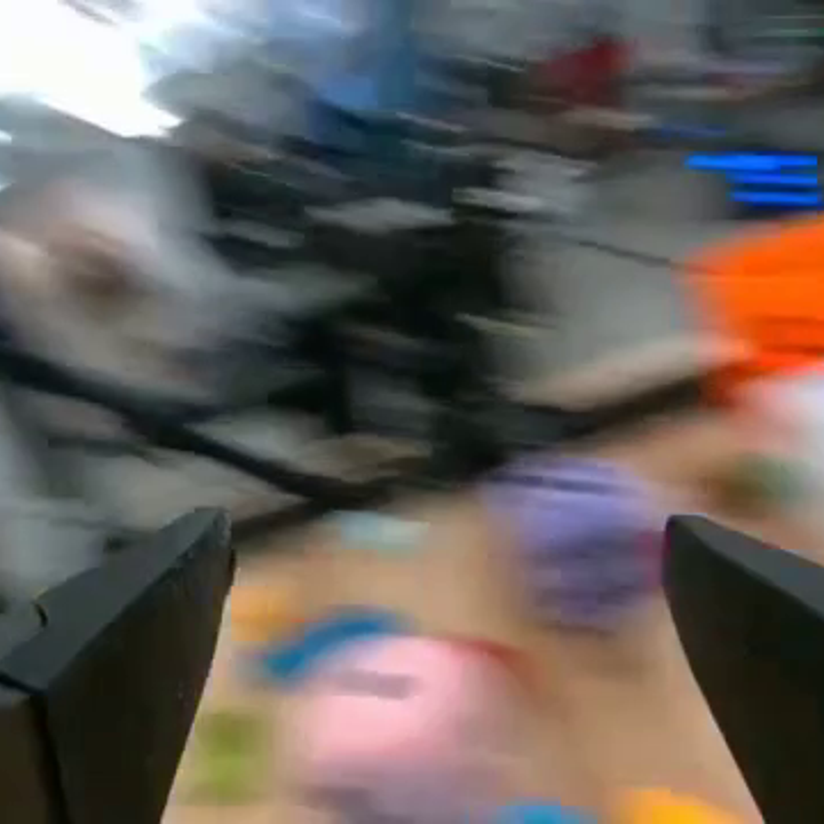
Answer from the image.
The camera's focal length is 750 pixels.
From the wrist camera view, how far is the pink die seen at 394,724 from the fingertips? 237 mm
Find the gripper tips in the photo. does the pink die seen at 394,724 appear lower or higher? lower
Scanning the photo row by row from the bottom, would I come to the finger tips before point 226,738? no
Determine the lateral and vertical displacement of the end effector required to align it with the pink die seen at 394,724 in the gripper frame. left by 4 mm, then down by 179 mm
